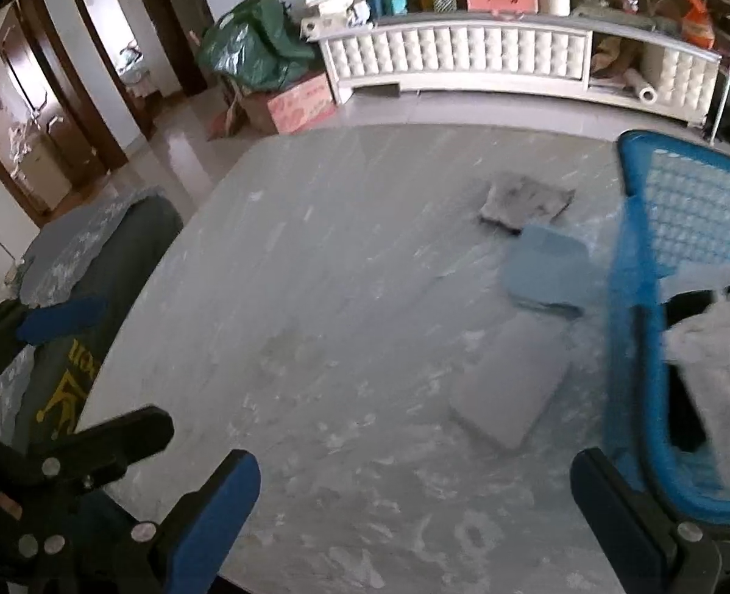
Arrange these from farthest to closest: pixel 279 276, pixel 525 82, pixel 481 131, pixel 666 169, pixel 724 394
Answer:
pixel 525 82 → pixel 481 131 → pixel 279 276 → pixel 666 169 → pixel 724 394

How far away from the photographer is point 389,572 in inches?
7.63

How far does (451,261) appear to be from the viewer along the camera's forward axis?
334mm

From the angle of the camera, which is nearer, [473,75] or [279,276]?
[279,276]

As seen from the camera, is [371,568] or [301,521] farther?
[301,521]

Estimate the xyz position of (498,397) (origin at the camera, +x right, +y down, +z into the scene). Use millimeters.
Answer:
(95, 71, 248)

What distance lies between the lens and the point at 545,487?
0.20 m

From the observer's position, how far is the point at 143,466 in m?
0.29

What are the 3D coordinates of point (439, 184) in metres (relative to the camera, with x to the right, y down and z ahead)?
(0.081, -0.129, 0.405)

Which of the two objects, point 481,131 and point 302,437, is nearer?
point 302,437

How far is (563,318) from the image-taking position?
0.27m

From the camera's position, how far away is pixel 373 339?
305mm

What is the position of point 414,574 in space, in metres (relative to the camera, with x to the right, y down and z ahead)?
(0.027, 0.176, 0.189)

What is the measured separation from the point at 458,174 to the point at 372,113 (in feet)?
3.98

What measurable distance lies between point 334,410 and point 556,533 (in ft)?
0.61

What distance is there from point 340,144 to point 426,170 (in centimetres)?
15.9

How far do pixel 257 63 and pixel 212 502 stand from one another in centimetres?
164.0

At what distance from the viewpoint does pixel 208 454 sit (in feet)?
0.92

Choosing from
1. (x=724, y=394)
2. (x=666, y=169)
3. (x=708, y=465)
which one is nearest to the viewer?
(x=724, y=394)

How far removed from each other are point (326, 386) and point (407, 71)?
1.51 m

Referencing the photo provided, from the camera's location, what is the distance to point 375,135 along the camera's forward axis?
51.0 centimetres

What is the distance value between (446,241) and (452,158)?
0.481 ft

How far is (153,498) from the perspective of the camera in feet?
0.87
